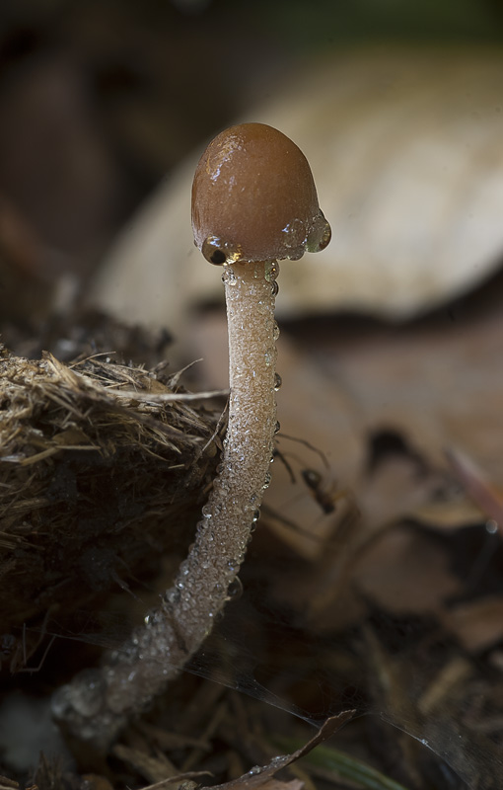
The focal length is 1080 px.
Q1. In this picture, how far from the camera is the glossy mushroom cap seen at (255, 198) (m)?
A1. About 0.067 m

Q2. In this picture, how far from the camera is the mushroom seen at (246, 247) (m)?
A2. About 0.067 m

Q3. In this picture, how far from the camera is the spot at pixel (18, 488) (m)?
A3. About 0.069 m

Q4. In this picture, how far from the camera is the spot at pixel (258, 630) (m)?
A4. About 0.081 m

Q5. In this picture, how far from the camera is the spot at pixel (128, 666) (m)?
A5. About 0.079 m

